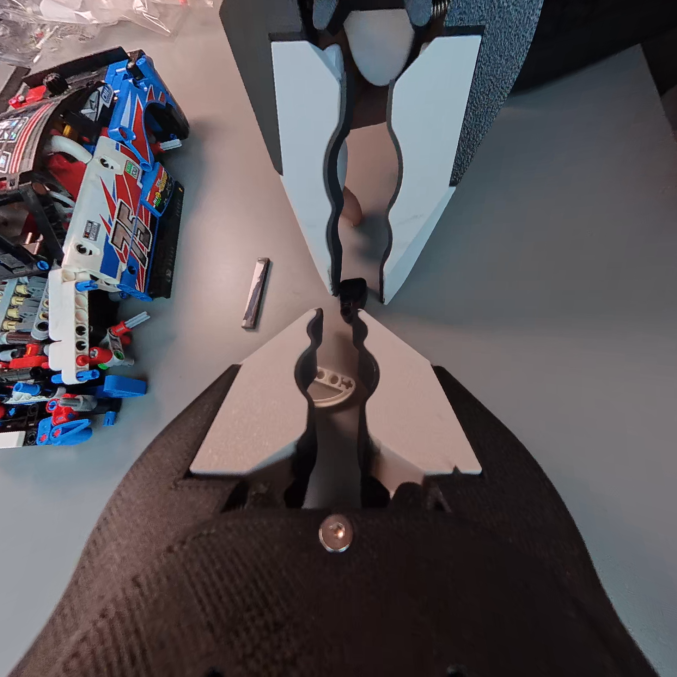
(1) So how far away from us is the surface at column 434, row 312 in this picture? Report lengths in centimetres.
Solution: 15.3cm
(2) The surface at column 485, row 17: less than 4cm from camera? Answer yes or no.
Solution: No
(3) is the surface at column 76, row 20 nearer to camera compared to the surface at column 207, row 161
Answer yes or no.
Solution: No
